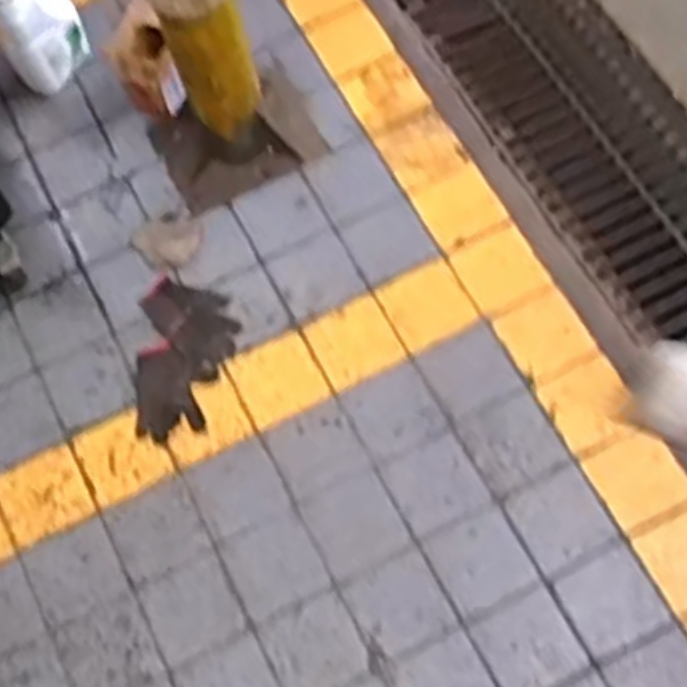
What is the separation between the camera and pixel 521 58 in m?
1.978

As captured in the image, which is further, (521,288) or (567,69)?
(567,69)

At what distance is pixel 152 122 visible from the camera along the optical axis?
73.71 inches

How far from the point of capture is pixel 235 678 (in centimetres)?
146.7

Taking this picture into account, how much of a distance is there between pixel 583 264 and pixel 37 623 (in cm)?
116.3

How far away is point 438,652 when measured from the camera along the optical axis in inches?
57.94

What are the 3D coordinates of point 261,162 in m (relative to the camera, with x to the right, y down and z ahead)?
(-0.160, -0.349, 1.863)

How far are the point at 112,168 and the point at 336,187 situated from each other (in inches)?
17.09

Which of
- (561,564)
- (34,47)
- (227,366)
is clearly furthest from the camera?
(34,47)

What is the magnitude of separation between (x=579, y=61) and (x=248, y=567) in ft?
3.991

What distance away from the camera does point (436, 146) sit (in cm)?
185.4

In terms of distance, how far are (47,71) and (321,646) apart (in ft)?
4.045

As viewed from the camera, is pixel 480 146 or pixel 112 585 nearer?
pixel 112 585

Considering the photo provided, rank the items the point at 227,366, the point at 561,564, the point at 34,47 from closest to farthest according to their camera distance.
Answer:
the point at 561,564, the point at 227,366, the point at 34,47

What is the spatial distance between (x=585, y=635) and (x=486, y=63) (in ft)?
3.782

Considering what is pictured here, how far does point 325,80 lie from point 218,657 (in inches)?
44.74

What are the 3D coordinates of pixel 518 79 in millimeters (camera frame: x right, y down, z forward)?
(357, -536, 1974)

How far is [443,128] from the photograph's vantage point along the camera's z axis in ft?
6.117

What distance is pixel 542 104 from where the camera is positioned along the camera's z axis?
6.430 feet

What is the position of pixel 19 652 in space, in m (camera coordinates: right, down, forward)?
(-0.534, 0.509, 1.511)

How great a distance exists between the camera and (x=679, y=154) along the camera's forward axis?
1.885 m

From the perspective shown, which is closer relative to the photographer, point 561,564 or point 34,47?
point 561,564

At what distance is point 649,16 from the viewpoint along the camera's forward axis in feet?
6.510
